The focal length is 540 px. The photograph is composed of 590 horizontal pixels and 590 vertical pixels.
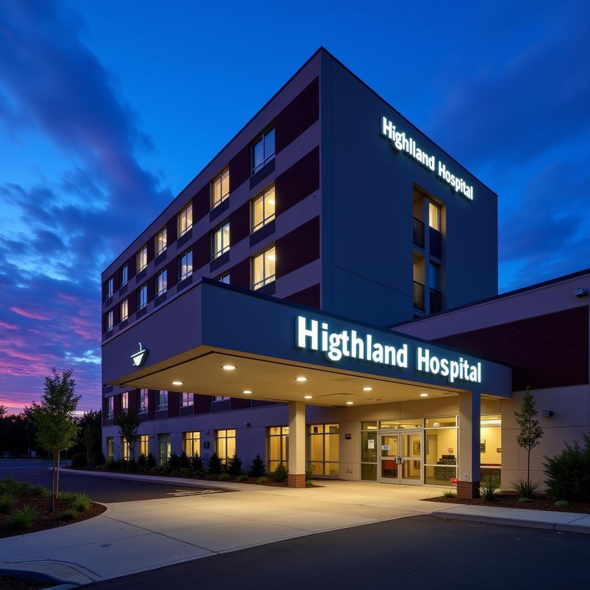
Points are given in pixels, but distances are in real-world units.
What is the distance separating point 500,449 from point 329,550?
12.2m

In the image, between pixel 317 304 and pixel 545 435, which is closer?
pixel 545 435

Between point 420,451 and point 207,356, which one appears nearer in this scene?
point 207,356

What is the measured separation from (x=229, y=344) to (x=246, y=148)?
2202 centimetres

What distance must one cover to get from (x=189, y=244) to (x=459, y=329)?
70.1 feet

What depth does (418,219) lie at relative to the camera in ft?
100

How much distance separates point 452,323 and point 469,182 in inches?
592

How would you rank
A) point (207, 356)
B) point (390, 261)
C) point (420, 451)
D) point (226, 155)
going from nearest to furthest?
point (207, 356) → point (420, 451) → point (390, 261) → point (226, 155)

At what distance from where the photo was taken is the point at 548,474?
1628cm

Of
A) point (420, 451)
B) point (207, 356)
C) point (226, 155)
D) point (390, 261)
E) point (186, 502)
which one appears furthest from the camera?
point (226, 155)

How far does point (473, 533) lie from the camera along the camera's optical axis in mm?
11906

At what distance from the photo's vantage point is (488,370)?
742 inches

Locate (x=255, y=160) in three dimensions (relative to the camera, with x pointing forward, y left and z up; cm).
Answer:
(3062, 225, 766)

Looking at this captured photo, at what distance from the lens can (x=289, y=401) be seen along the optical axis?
75.2 ft

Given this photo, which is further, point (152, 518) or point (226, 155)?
point (226, 155)

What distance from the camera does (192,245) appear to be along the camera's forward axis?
3712cm

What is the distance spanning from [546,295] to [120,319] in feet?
134

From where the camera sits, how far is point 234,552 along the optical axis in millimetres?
9922

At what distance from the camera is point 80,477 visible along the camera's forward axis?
1372 inches

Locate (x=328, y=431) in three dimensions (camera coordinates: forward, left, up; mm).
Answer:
(27250, -1707, -6932)

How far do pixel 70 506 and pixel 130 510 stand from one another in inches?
71.7

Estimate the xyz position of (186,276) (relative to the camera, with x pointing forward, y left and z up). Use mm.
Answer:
(37906, 7653, 1279)

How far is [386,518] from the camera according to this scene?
546 inches
